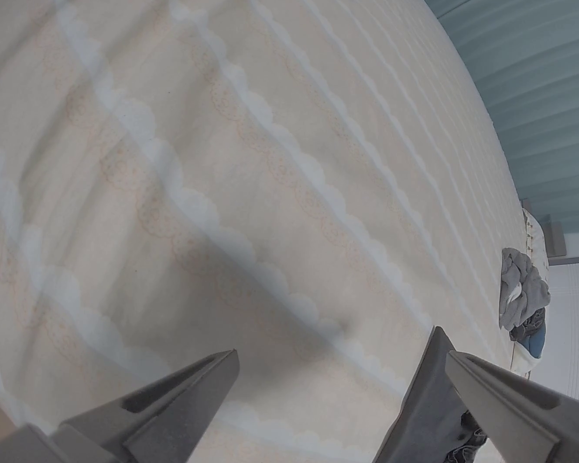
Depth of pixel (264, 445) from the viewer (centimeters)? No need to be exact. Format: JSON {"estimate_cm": 11}
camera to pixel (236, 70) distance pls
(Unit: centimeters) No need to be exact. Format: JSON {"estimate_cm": 14}
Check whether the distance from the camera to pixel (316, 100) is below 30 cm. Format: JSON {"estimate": true}
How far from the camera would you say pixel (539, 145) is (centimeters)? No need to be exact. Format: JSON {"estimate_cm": 78}
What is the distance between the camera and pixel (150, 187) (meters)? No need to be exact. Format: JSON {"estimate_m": 0.11}
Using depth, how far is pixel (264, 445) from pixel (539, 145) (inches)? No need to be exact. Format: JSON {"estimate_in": 69}
